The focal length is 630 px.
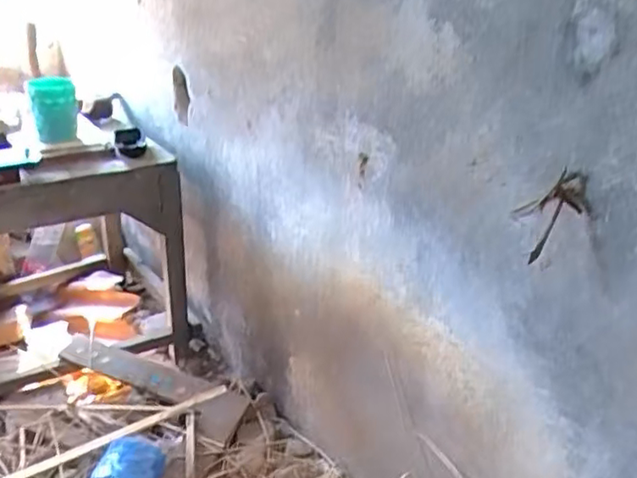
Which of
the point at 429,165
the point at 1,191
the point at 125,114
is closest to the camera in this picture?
the point at 429,165

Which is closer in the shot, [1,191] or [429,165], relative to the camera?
[429,165]

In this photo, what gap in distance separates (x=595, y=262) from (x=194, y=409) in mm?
794

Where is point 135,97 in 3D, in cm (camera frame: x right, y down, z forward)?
(-41.7, -32.1, 143.8)

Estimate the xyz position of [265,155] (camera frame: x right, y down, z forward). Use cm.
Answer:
(-8.5, -13.3, 101.0)

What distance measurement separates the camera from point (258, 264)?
115.7 centimetres

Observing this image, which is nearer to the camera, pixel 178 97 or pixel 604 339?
pixel 604 339

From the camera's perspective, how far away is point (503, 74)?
26.84 inches

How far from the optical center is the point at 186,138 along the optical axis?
127.2 centimetres

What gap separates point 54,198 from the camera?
3.602 ft

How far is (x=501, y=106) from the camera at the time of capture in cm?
67.5

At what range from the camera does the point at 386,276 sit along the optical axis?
0.843 meters

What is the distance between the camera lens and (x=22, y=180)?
107.1 centimetres

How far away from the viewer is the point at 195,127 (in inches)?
47.94

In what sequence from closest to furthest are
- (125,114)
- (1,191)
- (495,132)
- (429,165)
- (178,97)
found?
(495,132)
(429,165)
(1,191)
(178,97)
(125,114)

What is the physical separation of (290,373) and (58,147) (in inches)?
24.33

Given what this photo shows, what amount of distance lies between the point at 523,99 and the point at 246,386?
2.797ft

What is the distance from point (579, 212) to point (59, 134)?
3.279 ft

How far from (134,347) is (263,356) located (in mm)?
290

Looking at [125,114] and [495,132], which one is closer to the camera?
[495,132]

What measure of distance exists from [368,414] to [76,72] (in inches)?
48.53

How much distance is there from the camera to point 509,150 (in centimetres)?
65.9

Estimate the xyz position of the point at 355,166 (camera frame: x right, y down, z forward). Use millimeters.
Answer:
(49, -96, 839)
